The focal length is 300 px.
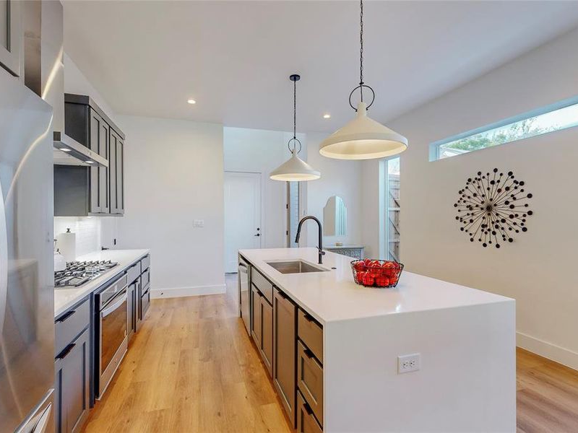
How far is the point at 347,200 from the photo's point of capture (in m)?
5.53

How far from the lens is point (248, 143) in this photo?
6527 mm

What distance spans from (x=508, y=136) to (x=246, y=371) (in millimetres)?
3417

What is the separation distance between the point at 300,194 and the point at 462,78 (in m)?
3.10

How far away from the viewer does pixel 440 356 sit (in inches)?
53.4

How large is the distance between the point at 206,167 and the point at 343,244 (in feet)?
8.98

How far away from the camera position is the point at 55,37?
1.91 metres

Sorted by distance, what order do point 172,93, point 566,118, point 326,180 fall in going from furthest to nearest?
point 326,180 → point 172,93 → point 566,118

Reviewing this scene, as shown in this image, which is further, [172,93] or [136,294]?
[172,93]

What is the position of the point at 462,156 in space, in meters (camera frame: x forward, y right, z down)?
(3.48, 2.05, -0.71)

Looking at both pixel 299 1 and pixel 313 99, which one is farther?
pixel 313 99

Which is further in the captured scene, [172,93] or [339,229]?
[339,229]

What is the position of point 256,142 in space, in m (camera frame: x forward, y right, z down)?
(6.58, -0.69, -1.62)

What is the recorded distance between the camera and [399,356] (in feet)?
4.27

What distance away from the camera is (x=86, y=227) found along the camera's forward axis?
3.38 m

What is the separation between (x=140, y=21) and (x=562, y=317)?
422 centimetres

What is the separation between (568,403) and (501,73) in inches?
116

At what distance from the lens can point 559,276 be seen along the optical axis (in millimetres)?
2524

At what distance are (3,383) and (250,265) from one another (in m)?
2.12

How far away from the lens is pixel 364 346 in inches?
49.6

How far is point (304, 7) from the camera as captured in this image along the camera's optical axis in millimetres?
2167

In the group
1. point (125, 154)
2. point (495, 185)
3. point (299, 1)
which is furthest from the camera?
point (125, 154)

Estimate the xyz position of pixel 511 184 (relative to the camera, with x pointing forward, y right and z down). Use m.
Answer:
(2.91, 2.22, -0.32)
